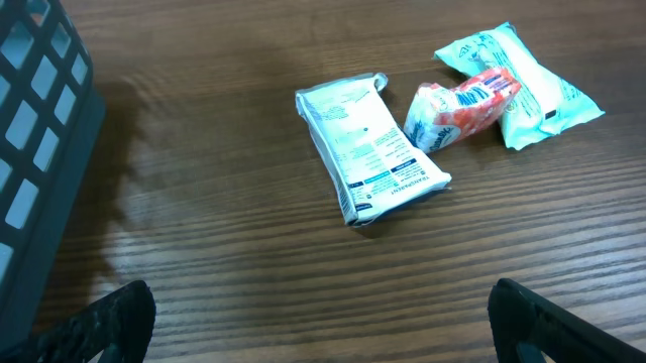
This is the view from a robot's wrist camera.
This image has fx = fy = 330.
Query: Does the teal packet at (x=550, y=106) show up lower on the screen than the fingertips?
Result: no
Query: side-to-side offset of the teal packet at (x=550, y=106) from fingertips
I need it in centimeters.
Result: right: 17.1 centimeters
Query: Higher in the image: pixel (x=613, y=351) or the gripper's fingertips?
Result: the gripper's fingertips
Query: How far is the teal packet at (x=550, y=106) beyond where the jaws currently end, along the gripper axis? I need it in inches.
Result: 6.9 inches
